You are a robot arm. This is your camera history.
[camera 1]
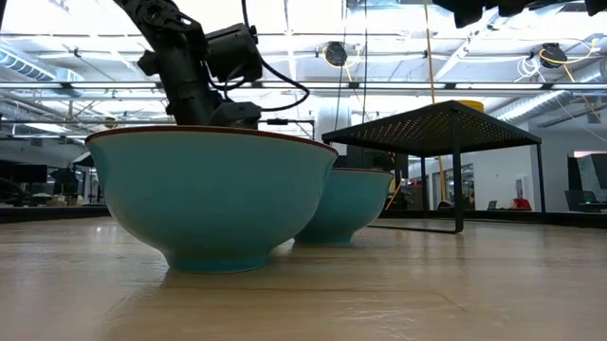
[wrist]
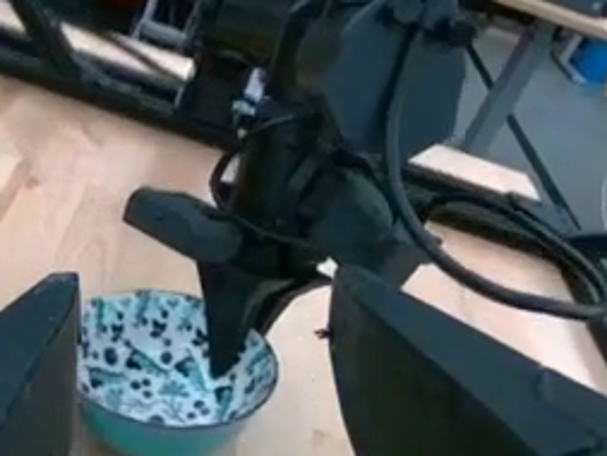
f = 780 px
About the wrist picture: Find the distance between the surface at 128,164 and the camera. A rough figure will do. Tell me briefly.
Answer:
I'd say 66 cm.
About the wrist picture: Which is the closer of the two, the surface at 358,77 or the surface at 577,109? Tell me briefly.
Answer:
I'd say the surface at 358,77.
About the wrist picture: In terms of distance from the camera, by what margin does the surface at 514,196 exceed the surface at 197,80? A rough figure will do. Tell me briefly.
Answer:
Looks like 15 cm.
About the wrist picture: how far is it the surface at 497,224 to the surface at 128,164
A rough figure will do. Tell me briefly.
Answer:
Estimated: 37 cm.
